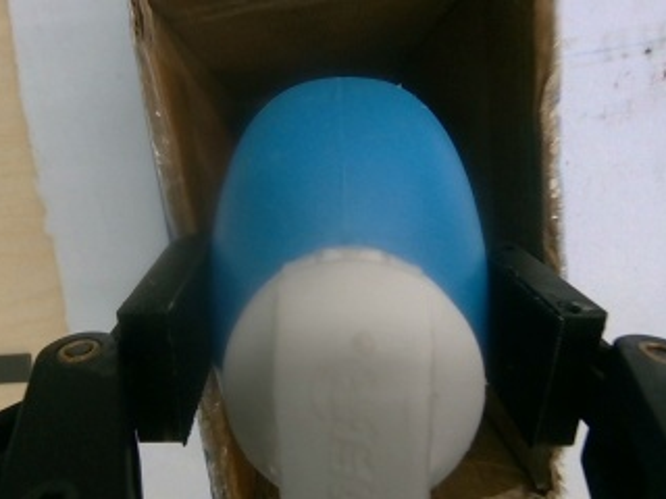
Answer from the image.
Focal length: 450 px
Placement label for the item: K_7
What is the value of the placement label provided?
K_7

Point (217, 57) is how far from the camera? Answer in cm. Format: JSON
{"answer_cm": 15.1}

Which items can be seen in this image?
Blue and white object, cardboard box, black gripper fingers

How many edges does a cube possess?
A cube possesses twelve edges.

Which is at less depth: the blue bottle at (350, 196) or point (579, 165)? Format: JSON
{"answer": "blue bottle at (350, 196)"}

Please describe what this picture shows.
A black gripper holds a blue object with a white, rounded end over an open cardboard box.

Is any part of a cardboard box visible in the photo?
Yes, it is.

